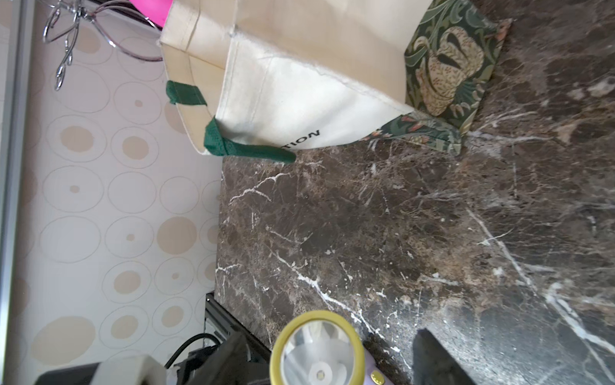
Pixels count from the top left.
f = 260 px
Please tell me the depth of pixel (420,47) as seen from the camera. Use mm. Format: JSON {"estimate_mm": 229}
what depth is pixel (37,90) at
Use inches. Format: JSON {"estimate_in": 24.7}
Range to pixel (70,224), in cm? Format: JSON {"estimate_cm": 65.9}
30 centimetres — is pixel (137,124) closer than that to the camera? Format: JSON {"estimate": false}
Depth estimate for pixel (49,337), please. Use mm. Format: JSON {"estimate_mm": 638}
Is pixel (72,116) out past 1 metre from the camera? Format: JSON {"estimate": false}
